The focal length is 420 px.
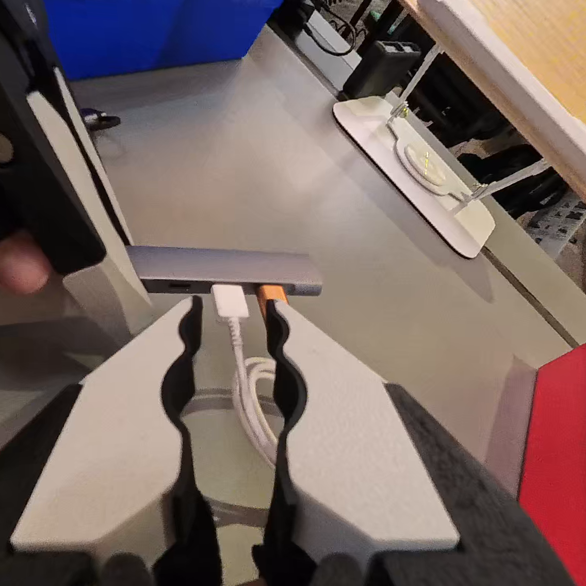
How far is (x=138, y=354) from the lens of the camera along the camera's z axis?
98 millimetres

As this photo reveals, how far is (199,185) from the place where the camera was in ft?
0.938

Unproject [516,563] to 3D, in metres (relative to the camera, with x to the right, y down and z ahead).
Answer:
(0.031, 0.039, 0.060)

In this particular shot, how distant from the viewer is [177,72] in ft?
1.150

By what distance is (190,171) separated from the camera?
11.37 inches

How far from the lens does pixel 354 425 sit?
0.083 m

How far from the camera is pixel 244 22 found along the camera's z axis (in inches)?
14.94

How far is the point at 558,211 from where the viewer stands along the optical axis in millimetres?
2256

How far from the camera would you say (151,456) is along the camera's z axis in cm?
7.0

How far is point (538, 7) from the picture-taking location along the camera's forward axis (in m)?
0.389
